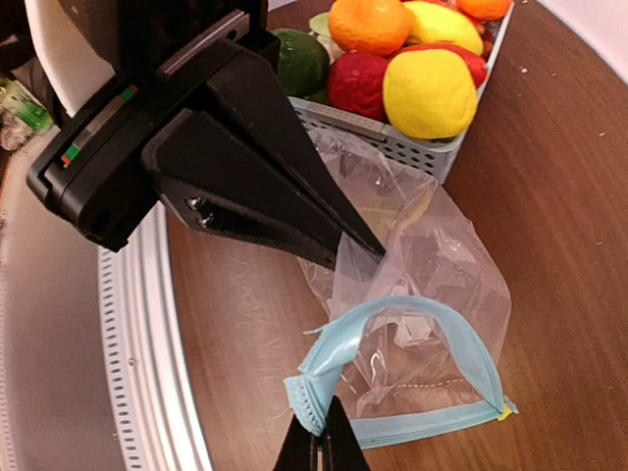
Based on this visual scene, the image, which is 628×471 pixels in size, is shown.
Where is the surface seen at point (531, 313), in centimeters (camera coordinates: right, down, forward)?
(20.0, 7.6, 26.4)

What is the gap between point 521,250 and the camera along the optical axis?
0.941 ft

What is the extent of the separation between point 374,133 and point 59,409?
21.68 inches

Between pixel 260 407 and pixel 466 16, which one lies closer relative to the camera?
pixel 260 407

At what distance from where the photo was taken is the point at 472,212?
0.313 metres

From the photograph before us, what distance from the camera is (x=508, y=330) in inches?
10.50

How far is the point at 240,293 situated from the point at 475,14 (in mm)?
421

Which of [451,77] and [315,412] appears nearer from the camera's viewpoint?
[315,412]

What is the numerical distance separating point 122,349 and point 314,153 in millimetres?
388

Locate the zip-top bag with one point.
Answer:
[437,250]

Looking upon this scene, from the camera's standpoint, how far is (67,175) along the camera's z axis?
0.219ft

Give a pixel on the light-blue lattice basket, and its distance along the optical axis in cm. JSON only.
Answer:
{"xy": [412, 148], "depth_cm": 28.9}

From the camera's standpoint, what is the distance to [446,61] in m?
0.210

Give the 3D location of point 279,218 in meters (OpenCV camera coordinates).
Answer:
(-0.011, -0.004, 0.090)

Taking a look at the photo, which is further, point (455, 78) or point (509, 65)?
point (509, 65)

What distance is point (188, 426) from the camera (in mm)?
296

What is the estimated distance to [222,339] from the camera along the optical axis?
1.067ft

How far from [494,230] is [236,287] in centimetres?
27.1

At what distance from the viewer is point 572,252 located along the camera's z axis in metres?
0.271
